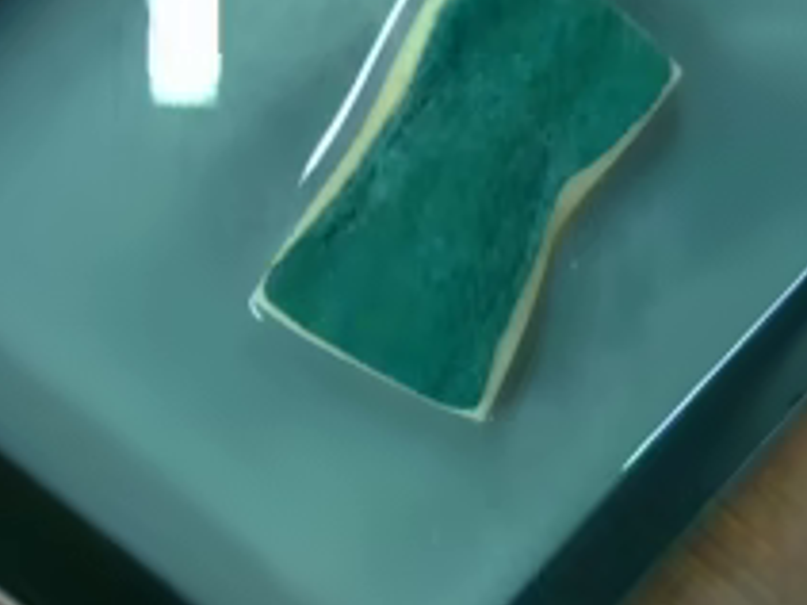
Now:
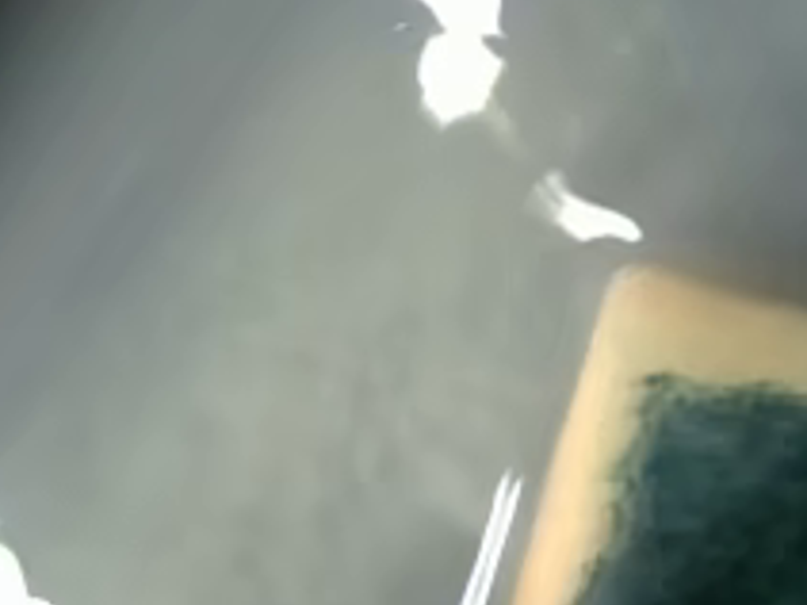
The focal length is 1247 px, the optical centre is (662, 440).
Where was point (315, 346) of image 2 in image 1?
out of view
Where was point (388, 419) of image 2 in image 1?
out of view
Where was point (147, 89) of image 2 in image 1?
out of view
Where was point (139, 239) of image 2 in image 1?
out of view
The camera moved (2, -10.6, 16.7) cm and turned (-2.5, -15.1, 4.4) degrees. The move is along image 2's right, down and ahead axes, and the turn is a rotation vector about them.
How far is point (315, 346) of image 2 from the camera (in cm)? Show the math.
Same point in image 1: out of view, so can't triangulate
Depth by eye ~ 10.6 cm
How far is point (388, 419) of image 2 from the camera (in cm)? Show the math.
Same point in image 1: out of view, so can't triangulate
Depth by eye ~ 10.7 cm
